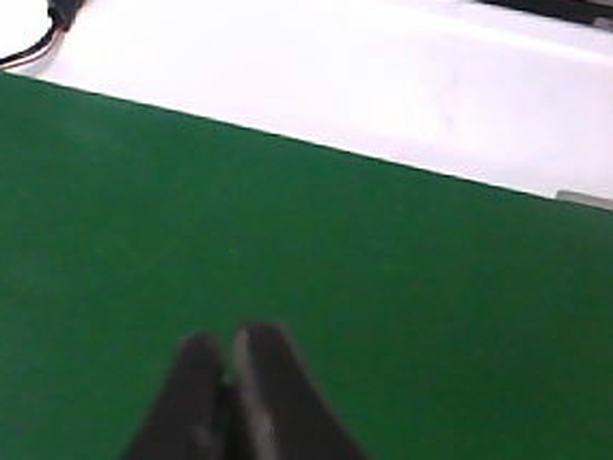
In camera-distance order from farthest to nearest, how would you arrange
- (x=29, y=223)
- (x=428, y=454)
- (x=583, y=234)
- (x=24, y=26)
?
(x=24, y=26), (x=583, y=234), (x=29, y=223), (x=428, y=454)

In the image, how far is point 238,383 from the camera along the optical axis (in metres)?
0.10

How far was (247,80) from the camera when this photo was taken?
0.49 metres

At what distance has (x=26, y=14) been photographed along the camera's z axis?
494 mm

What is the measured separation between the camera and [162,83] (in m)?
0.48

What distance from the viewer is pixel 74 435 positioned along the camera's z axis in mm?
309

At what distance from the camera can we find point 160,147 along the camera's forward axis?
0.37 metres

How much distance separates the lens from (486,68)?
50.9 cm

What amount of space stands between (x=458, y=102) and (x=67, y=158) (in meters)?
0.20

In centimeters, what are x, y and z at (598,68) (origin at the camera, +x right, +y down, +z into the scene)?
(14.0, -7.8, 51.8)

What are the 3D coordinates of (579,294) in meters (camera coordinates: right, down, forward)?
(0.088, 0.020, 0.358)

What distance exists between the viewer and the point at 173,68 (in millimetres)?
485

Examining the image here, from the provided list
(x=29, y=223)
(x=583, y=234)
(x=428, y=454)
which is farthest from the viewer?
(x=583, y=234)

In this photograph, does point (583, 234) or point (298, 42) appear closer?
point (583, 234)

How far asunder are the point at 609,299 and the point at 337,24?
0.21 m

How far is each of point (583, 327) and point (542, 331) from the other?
0.045ft

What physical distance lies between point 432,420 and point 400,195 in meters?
0.08

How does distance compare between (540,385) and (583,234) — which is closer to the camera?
(540,385)

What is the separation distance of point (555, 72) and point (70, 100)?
0.25 meters

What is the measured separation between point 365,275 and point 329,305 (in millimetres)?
17

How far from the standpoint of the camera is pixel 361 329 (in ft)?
1.12

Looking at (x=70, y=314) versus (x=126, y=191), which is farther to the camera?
(x=126, y=191)

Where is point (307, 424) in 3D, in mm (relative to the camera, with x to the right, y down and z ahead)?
(0, 17, 94)
